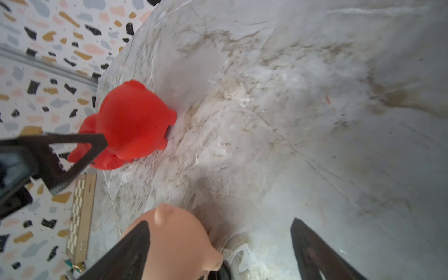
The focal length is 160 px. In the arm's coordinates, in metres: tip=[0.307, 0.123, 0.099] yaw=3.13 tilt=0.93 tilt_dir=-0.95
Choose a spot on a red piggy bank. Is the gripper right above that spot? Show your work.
Red piggy bank: at (133, 121)
Spot straight below the gripper: (274, 209)
Error right in the image ≈ -0.167 m
Error up in the image ≈ 0.103 m
Image right, in the arm's axes = (cos(yaw), sin(yaw)) = (cos(3.13), sin(3.13)) = (-1.000, 0.012)
Image up, in the arm's axes = (-sin(yaw), cos(yaw)) = (-0.012, -1.000)
Move = error right × image right + error up × image up = -0.167 × (-1.000, 0.012) + 0.103 × (-0.012, -1.000) = (0.166, -0.105) m
Goal = tip + move = (0.307, 0.123) + (0.166, -0.105) = (0.473, 0.018) m
Distance to move = √(0.166² + (-0.105)²) = 0.196 m
Lined up (within 0.02 m)? 0.196 ≥ 0.02, so no
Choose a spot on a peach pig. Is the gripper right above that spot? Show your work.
Peach pig: at (176, 242)
Spot straight below the gripper: (274, 209)
Error right in the image ≈ -0.073 m
Error up in the image ≈ -0.028 m
Image right, in the arm's axes = (cos(yaw), sin(yaw)) = (cos(3.13), sin(3.13)) = (-1.000, 0.012)
Image up, in the arm's axes = (-sin(yaw), cos(yaw)) = (-0.012, -1.000)
Move = error right × image right + error up × image up = -0.073 × (-1.000, 0.012) + (-0.028) × (-0.012, -1.000) = (0.073, 0.027) m
Goal = tip + move = (0.307, 0.123) + (0.073, 0.027) = (0.380, 0.150) m
Distance to move = √(0.073² + 0.027²) = 0.078 m
Lined up (within 0.02 m)? 0.078 ≥ 0.02, so no
